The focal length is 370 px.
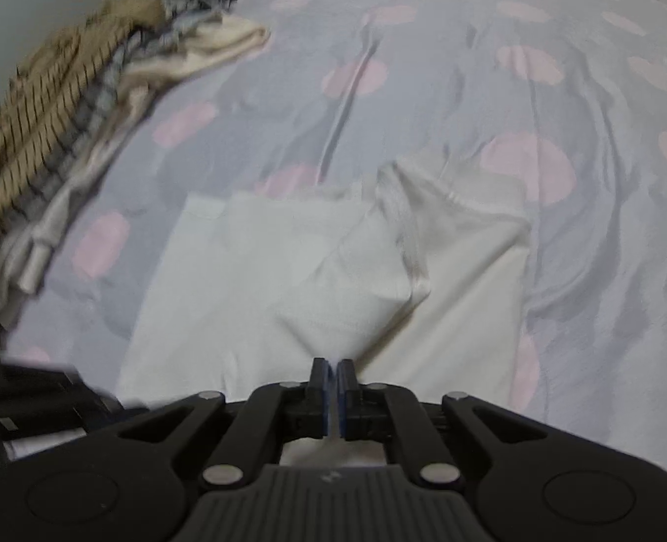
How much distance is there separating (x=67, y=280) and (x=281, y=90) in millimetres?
271

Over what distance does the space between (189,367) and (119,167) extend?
0.831ft

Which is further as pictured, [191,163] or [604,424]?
[191,163]

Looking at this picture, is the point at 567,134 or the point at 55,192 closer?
the point at 567,134

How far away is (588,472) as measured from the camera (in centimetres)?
4.9

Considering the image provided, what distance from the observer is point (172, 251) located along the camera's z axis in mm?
247

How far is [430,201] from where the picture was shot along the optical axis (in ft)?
0.631

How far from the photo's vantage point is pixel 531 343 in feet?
0.573

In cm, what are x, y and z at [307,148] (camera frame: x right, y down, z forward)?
(-2.0, -9.4, 27.3)

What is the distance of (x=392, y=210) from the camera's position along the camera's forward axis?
0.626 feet

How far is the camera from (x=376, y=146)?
25.9cm

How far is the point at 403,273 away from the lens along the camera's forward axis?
178mm

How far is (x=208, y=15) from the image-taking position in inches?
15.02

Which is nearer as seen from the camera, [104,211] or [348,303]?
[348,303]

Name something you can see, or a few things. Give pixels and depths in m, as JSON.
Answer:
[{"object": "ribbed collar", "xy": [405, 239], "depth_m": 0.184}]

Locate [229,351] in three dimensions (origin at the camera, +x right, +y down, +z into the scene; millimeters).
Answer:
(-57, 44, 196)

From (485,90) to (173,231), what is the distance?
280mm

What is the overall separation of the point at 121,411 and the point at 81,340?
0.520 ft
